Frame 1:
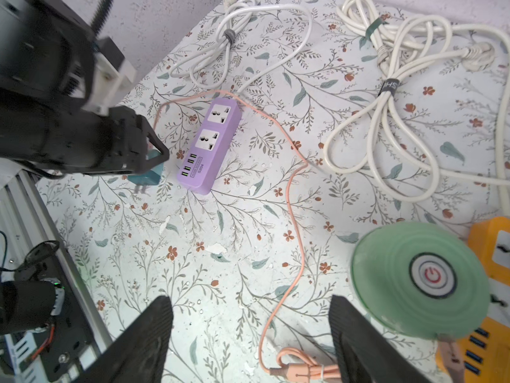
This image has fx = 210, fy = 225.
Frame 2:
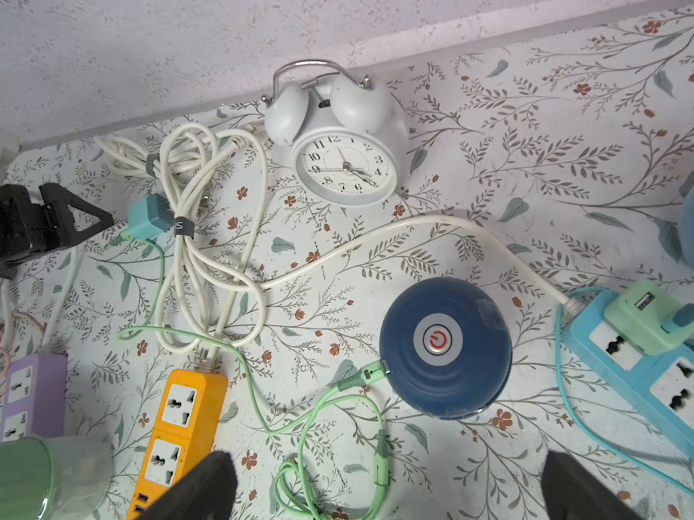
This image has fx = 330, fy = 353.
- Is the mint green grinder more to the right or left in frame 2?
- Left.
